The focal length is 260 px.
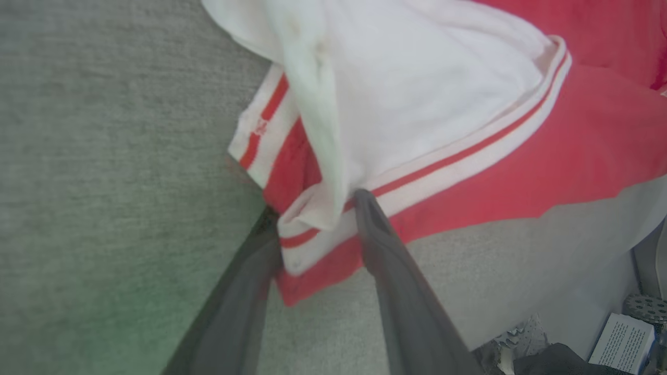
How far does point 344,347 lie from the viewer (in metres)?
0.124

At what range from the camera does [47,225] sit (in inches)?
2.41

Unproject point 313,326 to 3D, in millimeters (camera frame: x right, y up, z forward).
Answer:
(-8, -66, 113)

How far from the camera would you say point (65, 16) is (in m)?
0.056

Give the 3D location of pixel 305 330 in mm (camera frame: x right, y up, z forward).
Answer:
(-12, -67, 112)

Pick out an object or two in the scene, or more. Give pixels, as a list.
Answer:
- white printed box (622, 344)
- garment (520, 155)

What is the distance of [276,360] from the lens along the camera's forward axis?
0.359 feet

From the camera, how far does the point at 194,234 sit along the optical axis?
0.266 feet

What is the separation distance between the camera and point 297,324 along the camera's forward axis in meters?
0.109

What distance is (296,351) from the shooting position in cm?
11.3

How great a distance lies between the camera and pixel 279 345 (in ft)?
0.354
